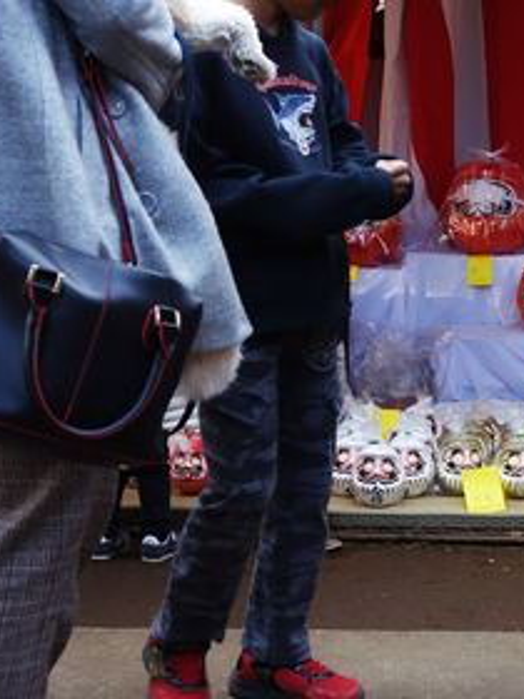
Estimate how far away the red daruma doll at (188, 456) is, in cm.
389.3
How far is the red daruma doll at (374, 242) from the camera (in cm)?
480.9
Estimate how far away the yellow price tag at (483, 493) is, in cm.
386.6
